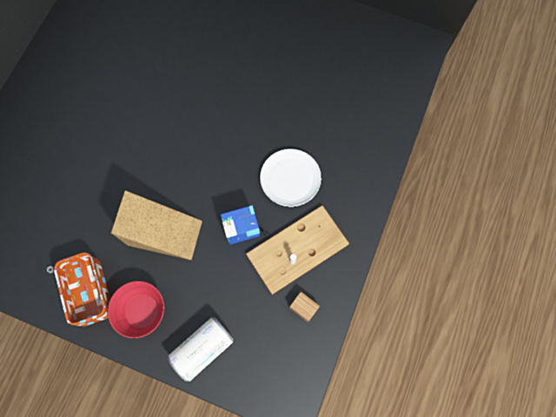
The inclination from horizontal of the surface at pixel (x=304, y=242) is 0°.
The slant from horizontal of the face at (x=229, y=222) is 0°.
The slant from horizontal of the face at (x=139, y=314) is 0°.
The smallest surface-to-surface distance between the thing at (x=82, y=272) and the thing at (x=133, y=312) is 7 mm.
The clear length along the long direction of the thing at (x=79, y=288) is 132 mm.
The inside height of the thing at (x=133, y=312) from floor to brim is 46 mm.
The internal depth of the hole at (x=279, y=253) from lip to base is 5 mm.
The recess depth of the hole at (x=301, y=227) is 11 mm.
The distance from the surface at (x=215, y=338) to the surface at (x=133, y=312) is 201 mm.
